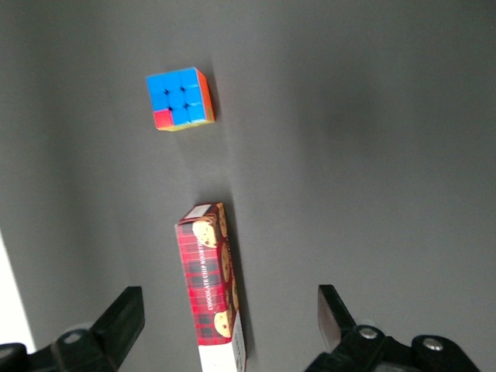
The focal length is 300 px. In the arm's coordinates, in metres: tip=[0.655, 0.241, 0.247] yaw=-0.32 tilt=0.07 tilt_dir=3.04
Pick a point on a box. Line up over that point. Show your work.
Box: pixel (202, 229)
Going straight down, the gripper lands at: (251, 197)
Gap right in the image ≈ -0.047 m
Gap up in the image ≈ -0.016 m
Image right, in the arm's axes = (cos(yaw), sin(yaw)) = (cos(-0.32), sin(-0.32)) = (0.949, -0.315)
Image up, in the arm's axes = (-sin(yaw), cos(yaw)) = (0.315, 0.949)
Move = gap right · image right + gap up · image up = -0.047 · (0.949, -0.315) + (-0.016) · (0.315, 0.949) = (-0.050, 0.000) m
Target = tip + move = (0.655, 0.241) + (-0.050, 0.000) = (0.605, 0.241) m
Distance to move = √((-0.050)² + 0.000²) = 0.050 m
Already lined up (within 0.02 m)? 0.050 ≥ 0.02, so no
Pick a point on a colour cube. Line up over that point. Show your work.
Colour cube: pixel (180, 96)
Going straight down, the gripper lands at: (251, 197)
Gap right in the image ≈ -0.072 m
Gap up in the image ≈ 0.123 m
Image right, in the arm's axes = (cos(yaw), sin(yaw)) = (cos(-0.32), sin(-0.32)) = (0.949, -0.315)
Image up, in the arm's axes = (-sin(yaw), cos(yaw)) = (0.315, 0.949)
Move = gap right · image right + gap up · image up = -0.072 · (0.949, -0.315) + 0.123 · (0.315, 0.949) = (-0.030, 0.139) m
Target = tip + move = (0.655, 0.241) + (-0.030, 0.139) = (0.625, 0.380) m
Distance to move = √((-0.030)² + 0.139²) = 0.142 m
Already lined up (within 0.02 m)? 0.142 ≥ 0.02, so no
